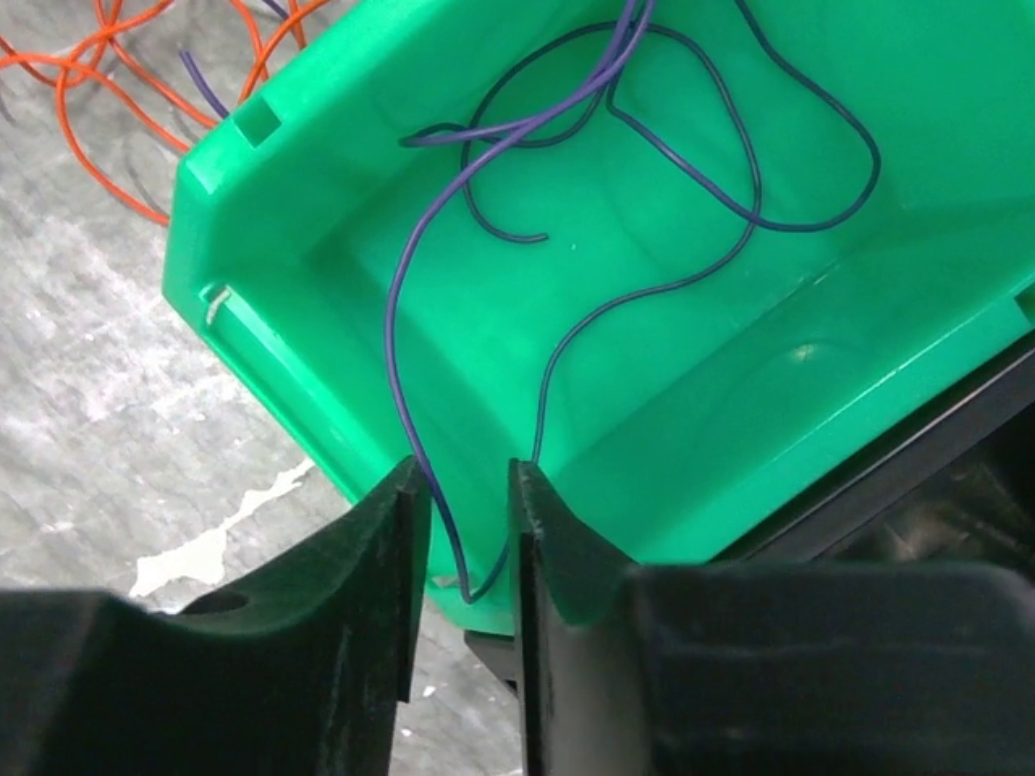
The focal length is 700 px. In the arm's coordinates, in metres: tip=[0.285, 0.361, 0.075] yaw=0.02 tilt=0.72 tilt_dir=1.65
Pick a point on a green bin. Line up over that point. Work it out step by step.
Green bin: at (743, 375)
Going straight down, the gripper lands at: (488, 415)
Offset right in the picture ≈ 0.066 m
Offset up in the picture ≈ 0.017 m
Picture right, in the arm's axes = (cos(yaw), sin(yaw)) = (cos(0.02), sin(0.02)) = (1.000, 0.020)
Picture up, in the arm's axes = (-sin(yaw), cos(yaw)) = (-0.020, 1.000)
Move = offset right · picture right + offset up · picture up = 0.066 · (1.000, 0.020) + 0.017 · (-0.020, 1.000) = (0.066, 0.018) m
New position = tip + move = (0.285, 0.361) + (0.066, 0.018) = (0.351, 0.379) m
Length of the move = √(0.066² + 0.018²) = 0.068 m
Already lined up (within 0.02 m)? 0.068 ≥ 0.02, so no
